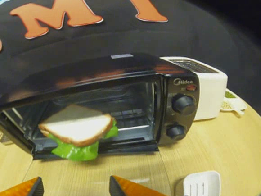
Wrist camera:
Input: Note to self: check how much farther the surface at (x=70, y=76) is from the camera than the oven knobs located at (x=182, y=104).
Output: about 1.7 inches
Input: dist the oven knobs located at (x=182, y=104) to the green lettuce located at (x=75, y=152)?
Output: about 7.9 inches
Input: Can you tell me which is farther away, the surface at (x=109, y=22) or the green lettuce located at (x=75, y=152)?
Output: the surface at (x=109, y=22)
